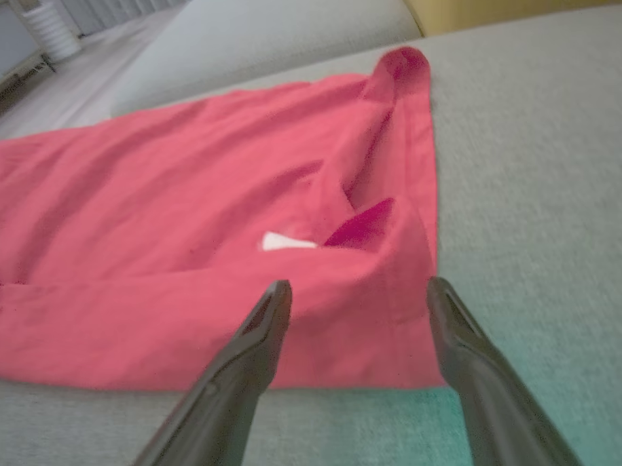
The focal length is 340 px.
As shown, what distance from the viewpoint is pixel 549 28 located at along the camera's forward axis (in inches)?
11.52

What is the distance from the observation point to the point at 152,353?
0.498 ft

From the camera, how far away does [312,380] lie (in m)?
0.129

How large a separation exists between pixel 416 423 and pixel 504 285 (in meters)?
0.069

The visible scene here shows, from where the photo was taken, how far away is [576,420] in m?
0.099

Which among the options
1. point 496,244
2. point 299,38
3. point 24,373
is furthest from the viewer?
point 299,38

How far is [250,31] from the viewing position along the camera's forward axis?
1.953 ft

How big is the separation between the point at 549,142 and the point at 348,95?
143mm

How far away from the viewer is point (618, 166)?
0.155 meters

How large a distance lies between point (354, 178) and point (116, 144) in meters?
0.214

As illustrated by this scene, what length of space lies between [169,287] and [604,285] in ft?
0.644

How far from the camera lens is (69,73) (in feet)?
8.440

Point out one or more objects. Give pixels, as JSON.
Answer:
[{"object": "folded red hem", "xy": [299, 330]}]

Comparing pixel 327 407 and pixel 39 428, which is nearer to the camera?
pixel 327 407

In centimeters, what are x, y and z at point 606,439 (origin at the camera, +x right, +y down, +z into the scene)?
(9.9, 6.9, 9.3)

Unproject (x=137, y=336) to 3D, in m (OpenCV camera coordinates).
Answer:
(-0.080, 0.048, 0.160)

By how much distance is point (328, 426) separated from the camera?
0.401 ft

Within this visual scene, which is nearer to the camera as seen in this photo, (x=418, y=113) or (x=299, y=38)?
(x=418, y=113)
